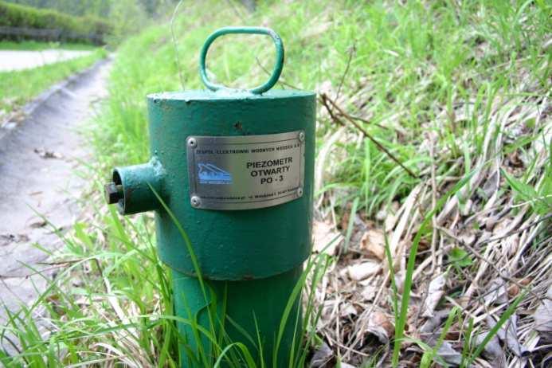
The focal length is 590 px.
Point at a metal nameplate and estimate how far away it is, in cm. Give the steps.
Pixel: (245, 170)
Edge pixels: (189, 176), (303, 164)
Size in the image = sqrt((303 - 189)**2 + (176 - 164)**2) = 115 px
True size ~ 9.3 cm
Distance from the camera = focal length * true size / size in the image = 590 * 9.3 / 115 = 47.7 cm
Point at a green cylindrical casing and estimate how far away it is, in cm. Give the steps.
Pixel: (231, 229)
Edge pixels: (218, 92), (242, 279)
Size in the image = sqrt((242 - 218)**2 + (279 - 92)**2) = 189 px
True size ~ 15.8 cm
Distance from the camera = focal length * true size / size in the image = 590 * 15.8 / 189 = 49.3 cm
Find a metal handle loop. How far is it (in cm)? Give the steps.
Pixel: (248, 32)
Edge pixels: (199, 57), (283, 56)
Size in the image = sqrt((283 - 199)**2 + (57 - 56)**2) = 84 px
True size ~ 6.9 cm
Distance from the camera = focal length * true size / size in the image = 590 * 6.9 / 84 = 48.5 cm
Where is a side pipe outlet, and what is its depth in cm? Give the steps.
Pixel: (136, 187)
Edge pixels: (107, 201), (164, 173)
Size in the image = sqrt((164 - 107)**2 + (201 - 173)**2) = 64 px
True size ~ 5.4 cm
Distance from the camera = focal length * true size / size in the image = 590 * 5.4 / 64 = 49.8 cm
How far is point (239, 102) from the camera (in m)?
0.462
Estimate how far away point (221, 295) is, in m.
0.521
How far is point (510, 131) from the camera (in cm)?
70.9
